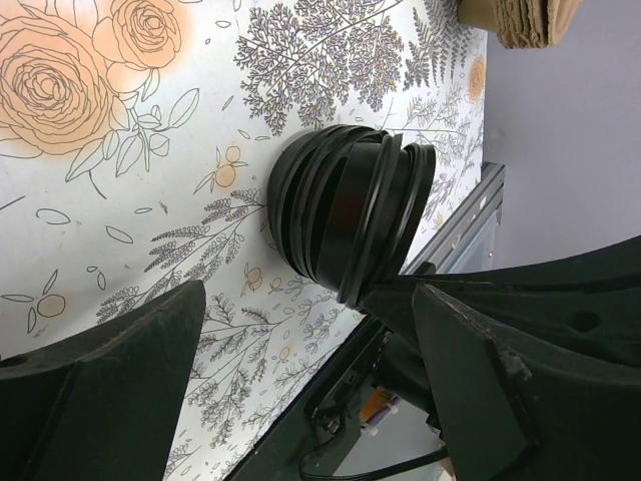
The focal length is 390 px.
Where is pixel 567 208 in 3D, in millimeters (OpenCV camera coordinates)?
(315, -43, 480)

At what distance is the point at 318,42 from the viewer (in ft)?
0.688

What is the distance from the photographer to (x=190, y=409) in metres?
0.210

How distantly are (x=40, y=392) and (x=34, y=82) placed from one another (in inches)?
4.23

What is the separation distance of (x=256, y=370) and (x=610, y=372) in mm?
204

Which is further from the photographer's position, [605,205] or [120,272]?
[605,205]

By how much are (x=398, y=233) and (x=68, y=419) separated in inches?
5.14

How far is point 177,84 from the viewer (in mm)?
158

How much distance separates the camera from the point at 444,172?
376 mm

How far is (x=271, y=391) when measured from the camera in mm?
261

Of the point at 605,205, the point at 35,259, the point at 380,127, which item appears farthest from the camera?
the point at 605,205

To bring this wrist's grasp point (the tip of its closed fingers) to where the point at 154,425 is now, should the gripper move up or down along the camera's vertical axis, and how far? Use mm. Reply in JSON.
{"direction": "down", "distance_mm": 30}

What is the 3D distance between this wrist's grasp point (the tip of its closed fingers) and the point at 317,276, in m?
0.048

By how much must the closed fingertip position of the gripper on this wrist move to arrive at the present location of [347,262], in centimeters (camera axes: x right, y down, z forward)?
(1.7, -1.0, 2.7)

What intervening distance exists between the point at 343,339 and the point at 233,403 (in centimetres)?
10.8

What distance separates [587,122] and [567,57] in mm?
72

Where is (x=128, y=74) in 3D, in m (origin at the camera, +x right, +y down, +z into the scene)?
(-0.067, -0.062, 0.143)

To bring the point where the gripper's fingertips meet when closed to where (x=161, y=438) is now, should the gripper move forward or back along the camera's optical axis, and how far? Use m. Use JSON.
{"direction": "back", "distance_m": 0.041}

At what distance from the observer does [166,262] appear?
0.576 ft

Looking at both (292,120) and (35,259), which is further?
(292,120)

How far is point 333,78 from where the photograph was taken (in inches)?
8.87

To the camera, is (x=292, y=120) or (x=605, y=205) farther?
(x=605, y=205)

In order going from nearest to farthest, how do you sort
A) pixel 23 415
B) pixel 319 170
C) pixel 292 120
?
pixel 23 415 → pixel 319 170 → pixel 292 120

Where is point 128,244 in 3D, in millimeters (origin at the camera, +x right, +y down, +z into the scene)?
(-75, 0, 160)

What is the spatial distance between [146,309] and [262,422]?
0.600 ft

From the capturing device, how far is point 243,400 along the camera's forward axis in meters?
0.241

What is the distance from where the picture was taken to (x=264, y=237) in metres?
0.218
